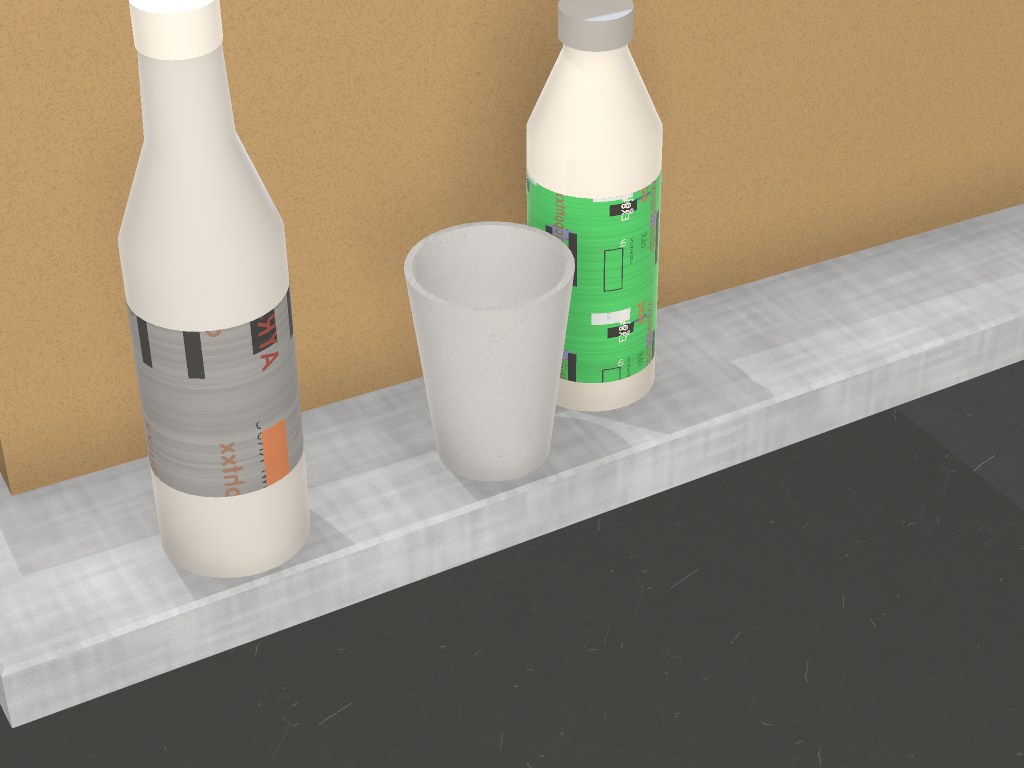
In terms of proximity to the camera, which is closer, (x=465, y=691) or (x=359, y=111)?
(x=359, y=111)

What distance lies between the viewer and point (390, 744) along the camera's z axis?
1.812 metres

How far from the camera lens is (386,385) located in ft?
2.922

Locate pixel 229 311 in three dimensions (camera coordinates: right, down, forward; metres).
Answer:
(-0.101, -0.026, 0.719)

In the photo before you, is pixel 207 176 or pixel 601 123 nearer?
pixel 207 176

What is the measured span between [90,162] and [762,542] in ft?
4.454

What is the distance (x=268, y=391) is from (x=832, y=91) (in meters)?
0.323

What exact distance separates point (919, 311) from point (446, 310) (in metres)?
0.266

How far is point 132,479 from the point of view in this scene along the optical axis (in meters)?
0.839

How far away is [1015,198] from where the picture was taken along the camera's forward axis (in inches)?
39.86

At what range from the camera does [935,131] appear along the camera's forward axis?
37.91 inches

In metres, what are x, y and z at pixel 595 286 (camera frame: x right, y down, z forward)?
(0.035, -0.040, 0.838)

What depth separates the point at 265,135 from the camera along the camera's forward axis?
2.616ft

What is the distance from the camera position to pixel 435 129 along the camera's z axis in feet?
2.731

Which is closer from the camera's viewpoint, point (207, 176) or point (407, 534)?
point (207, 176)

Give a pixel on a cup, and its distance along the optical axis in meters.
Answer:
[491,348], 0.787 meters

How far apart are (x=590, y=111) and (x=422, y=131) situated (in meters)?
0.074

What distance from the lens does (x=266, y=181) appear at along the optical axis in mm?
808
